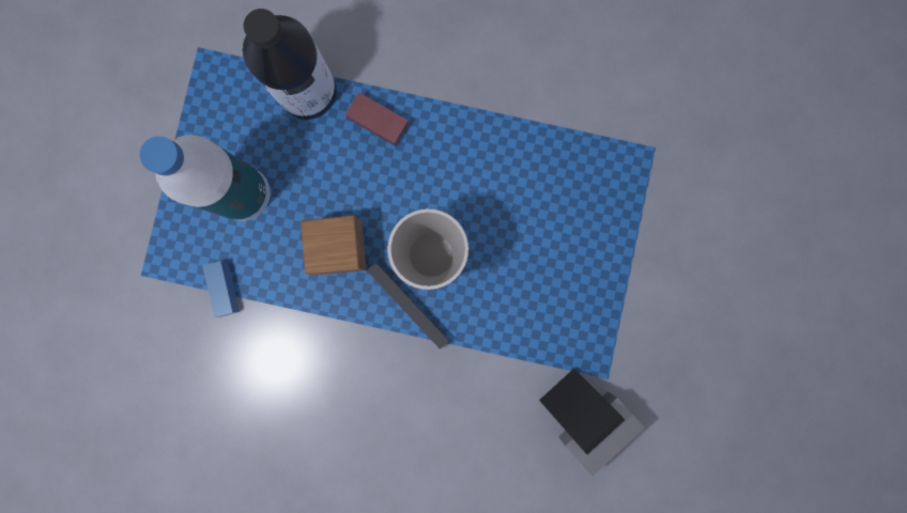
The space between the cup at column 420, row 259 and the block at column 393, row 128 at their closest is 101 mm.
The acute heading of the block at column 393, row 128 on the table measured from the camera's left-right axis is 30°.
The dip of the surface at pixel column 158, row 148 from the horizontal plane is 0°.
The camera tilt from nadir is 3°.
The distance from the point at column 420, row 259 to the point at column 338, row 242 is 99 mm.
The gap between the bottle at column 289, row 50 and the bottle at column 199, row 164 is 73 mm.
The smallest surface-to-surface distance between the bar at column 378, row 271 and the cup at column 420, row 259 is 21 mm.
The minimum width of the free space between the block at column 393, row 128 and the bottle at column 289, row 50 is 23 mm.
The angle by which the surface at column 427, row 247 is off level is 0°.
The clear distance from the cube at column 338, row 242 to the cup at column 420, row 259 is 41 mm.
